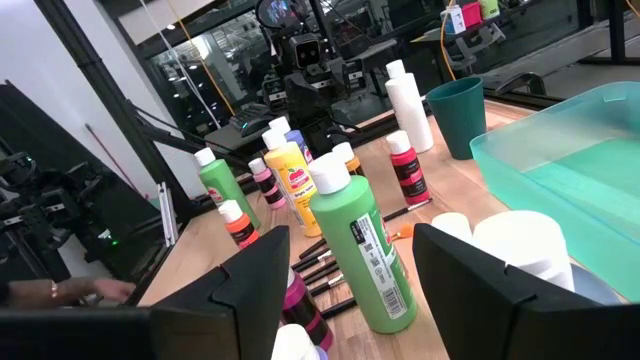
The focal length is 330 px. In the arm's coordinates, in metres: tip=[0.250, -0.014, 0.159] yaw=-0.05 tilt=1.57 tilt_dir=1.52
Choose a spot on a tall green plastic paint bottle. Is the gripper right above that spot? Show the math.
Tall green plastic paint bottle: at (345, 210)
Going straight down, the gripper lands: below the image
Offset right in the image: about -0.016 m
Offset up in the image: about 0.111 m
Image right, in the arm's axes = (cos(yaw), sin(yaw)) = (cos(-0.05), sin(-0.05)) = (0.999, -0.050)
Image up, in the arm's axes = (-sin(yaw), cos(yaw)) = (0.050, 0.999)
Move = offset right * image right + offset up * image up = -0.016 * (0.999, -0.050) + 0.111 * (0.050, 0.999) = (-0.010, 0.112) m
Goal = tip + move = (0.250, -0.014) + (-0.010, 0.112) = (0.240, 0.098) m
Length of the move = sqrt((-0.010)^2 + 0.112^2) = 0.112 m
Lined up (within 0.02 m)? 0.112 >= 0.02, so no
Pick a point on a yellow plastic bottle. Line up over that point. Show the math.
Yellow plastic bottle: at (285, 161)
Going straight down, the gripper lands: below the image
Offset right in the image: about -0.090 m
Offset up in the image: about 0.314 m
Image right, in the arm's axes = (cos(yaw), sin(yaw)) = (cos(-0.05), sin(-0.05)) = (0.999, -0.050)
Image up, in the arm's axes = (-sin(yaw), cos(yaw)) = (0.050, 0.999)
Move = offset right * image right + offset up * image up = -0.090 * (0.999, -0.050) + 0.314 * (0.050, 0.999) = (-0.074, 0.318) m
Goal = tip + move = (0.250, -0.014) + (-0.074, 0.318) = (0.176, 0.304) m
Length of the move = sqrt((-0.074)^2 + 0.318^2) = 0.326 m
Lined up already (within 0.02 m)? 0.326 >= 0.02, so no
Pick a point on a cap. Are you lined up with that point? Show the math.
Cap: at (327, 169)
Going straight down, the gripper lands: below the image
Offset right in the image: about -0.017 m
Offset up in the image: about 0.121 m
Image right, in the arm's axes = (cos(yaw), sin(yaw)) = (cos(-0.05), sin(-0.05)) = (0.999, -0.050)
Image up, in the arm's axes = (-sin(yaw), cos(yaw)) = (0.050, 0.999)
Move = offset right * image right + offset up * image up = -0.017 * (0.999, -0.050) + 0.121 * (0.050, 0.999) = (-0.011, 0.122) m
Goal = tip + move = (0.250, -0.014) + (-0.011, 0.122) = (0.239, 0.108) m
Length of the move = sqrt((-0.011)^2 + 0.122^2) = 0.122 m
Lined up (within 0.02 m)? 0.122 >= 0.02, so no
